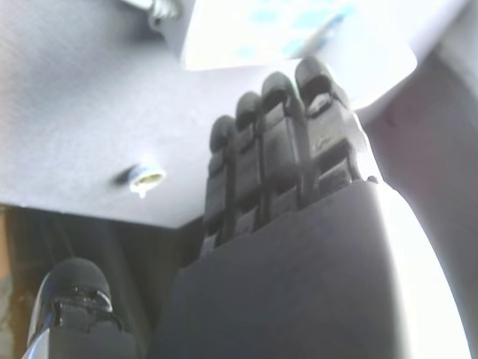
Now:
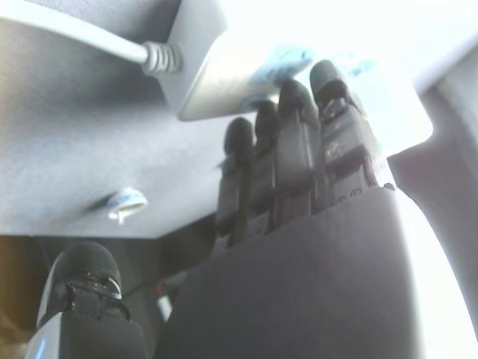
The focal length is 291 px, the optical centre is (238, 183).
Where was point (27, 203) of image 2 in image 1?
[59, 171]
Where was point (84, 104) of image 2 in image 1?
[104, 62]
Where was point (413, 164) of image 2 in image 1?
[421, 133]
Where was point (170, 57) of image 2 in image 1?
[171, 3]
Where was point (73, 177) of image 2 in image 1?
[97, 144]
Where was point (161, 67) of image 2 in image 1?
[163, 13]
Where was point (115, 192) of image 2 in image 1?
[135, 164]
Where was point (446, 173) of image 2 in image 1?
[454, 138]
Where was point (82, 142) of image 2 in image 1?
[103, 104]
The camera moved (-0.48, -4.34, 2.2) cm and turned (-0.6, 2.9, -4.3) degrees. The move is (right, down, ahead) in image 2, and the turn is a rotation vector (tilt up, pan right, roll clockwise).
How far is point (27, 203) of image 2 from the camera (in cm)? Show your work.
In image 1: (59, 171)
Lens distortion: small
Without the rotation = (59, 171) rotated by (0.6, -2.9, 4.3) degrees = (39, 153)
Parallax in y = 153 - 203 = -50 px
Pixels from centre = 153 - 183 = -30 px
Depth = (focal length * move down - pixels from centre * move ahead) / parallax = (291 * (-4.34) - (-30) * 2.2) / (-50) = (-1262.94 - (-66)) / (-50) = -1196.94 / (-50) = 23.9 cm
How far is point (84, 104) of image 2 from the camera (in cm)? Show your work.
In image 1: (104, 62)
Lens distortion: small
Without the rotation = (104, 62) rotated by (0.6, -2.9, 4.3) degrees = (95, 45)
Parallax in y = 45 - 104 = -59 px
Pixels from centre = 45 - 183 = -138 px
Depth = (focal length * move down - pixels from centre * move ahead) / parallax = (291 * (-4.34) - (-138) * 2.2) / (-59) = (-1262.94 - (-303.6)) / (-59) = -959.34 / (-59) = 16.3 cm
